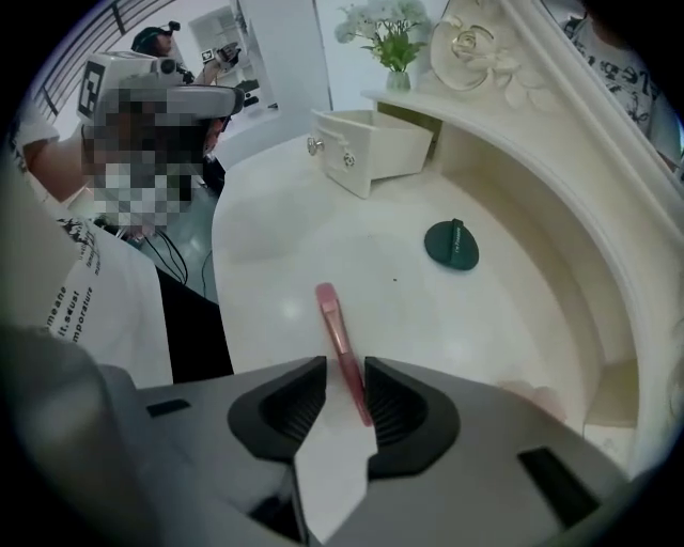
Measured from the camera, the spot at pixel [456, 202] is 16.2 cm away.
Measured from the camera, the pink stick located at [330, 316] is 12.3 cm away.
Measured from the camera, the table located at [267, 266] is 15.5 cm away.
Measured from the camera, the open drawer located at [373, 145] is 12.8 cm away.
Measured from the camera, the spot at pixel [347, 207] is 17.4 cm away.
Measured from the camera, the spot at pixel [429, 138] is 14.5 cm away.
